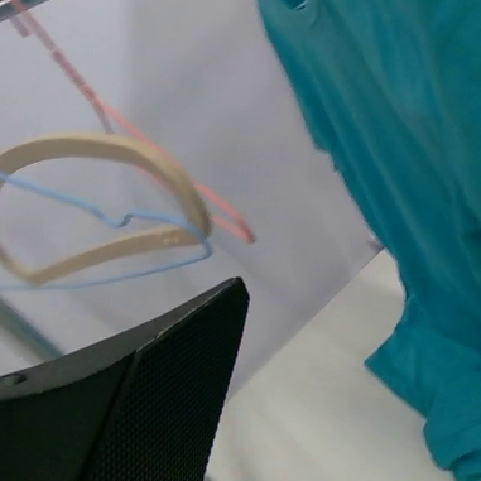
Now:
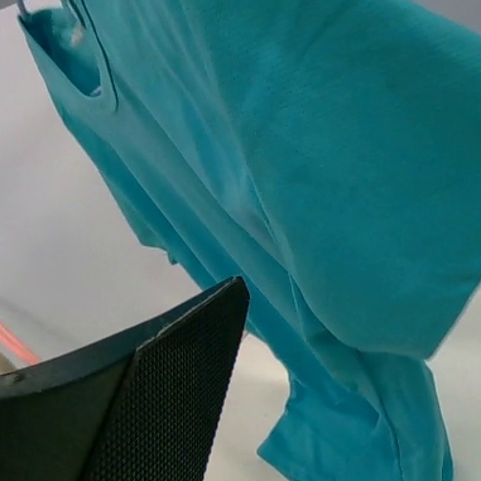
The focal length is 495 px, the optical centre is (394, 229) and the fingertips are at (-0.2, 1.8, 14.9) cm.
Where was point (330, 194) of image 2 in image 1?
out of view
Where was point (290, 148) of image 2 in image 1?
[473, 51]
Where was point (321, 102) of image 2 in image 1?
out of view
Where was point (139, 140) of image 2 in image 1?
[329, 51]
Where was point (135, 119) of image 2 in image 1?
[331, 30]
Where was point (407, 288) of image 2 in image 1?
out of view
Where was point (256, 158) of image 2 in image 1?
[444, 59]
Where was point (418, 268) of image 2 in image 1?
out of view
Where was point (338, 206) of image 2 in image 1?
out of view
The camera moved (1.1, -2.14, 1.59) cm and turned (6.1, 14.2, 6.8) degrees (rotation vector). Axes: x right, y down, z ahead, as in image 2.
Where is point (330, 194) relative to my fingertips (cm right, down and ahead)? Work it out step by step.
In image 1: out of view, so can't triangulate
Depth by eye ≈ 18.2 cm
Right of the camera = (x − centre x) × depth / focal length = (330 − 394) × 18.2 / 495 = -2.4 cm
Down from the camera = (y − centre y) × depth / focal length = (194 − 229) × 18.2 / 495 = -1.3 cm
From the fingertips = (right, down, depth) − fingertips = (-2.4, -1.3, 18.2) − (-0.2, 1.8, 14.9) = (-2.2, -3.1, 3.3) cm
Between the fingers? no
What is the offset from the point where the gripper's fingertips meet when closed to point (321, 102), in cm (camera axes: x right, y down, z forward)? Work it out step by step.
In image 1: out of view, so can't triangulate
Depth by eye ≈ 16.8 cm
Right of the camera = (x − centre x) × depth / focal length = (321 − 394) × 16.8 / 495 = -2.5 cm
Down from the camera = (y − centre y) × depth / focal length = (102 − 229) × 16.8 / 495 = -4.3 cm
From the fingertips = (right, down, depth) − fingertips = (-2.5, -4.3, 16.8) − (-0.2, 1.8, 14.9) = (-2.3, -6.1, 1.9) cm
Between the fingers? no
